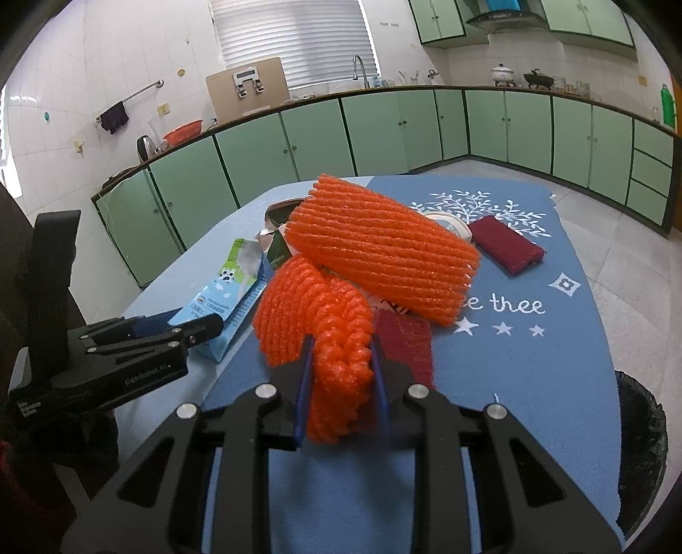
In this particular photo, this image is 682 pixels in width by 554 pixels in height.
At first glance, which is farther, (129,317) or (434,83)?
(434,83)

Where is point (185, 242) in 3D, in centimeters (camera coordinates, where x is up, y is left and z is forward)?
(22.6, 98.9, 141.2)

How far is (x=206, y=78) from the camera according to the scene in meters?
1.191

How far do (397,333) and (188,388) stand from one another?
0.573ft

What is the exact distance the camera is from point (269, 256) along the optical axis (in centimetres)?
19.7

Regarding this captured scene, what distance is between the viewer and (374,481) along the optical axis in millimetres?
104

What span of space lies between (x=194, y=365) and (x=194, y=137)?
5.067 feet

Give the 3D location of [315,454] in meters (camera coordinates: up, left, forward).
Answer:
(-0.099, 0.016, 0.123)

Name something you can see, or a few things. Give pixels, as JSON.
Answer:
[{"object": "orange foam net", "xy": [328, 337]}]

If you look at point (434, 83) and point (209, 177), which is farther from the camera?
point (434, 83)

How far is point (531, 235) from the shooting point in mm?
237

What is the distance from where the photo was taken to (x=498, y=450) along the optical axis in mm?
48

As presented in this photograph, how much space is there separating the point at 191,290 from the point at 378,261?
262 mm

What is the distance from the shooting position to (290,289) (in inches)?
5.74

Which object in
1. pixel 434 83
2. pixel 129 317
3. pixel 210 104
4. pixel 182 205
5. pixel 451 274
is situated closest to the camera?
pixel 451 274

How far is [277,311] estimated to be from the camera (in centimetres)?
14.3

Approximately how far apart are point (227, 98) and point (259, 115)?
34.2 centimetres

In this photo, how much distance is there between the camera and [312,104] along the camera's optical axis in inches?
56.45
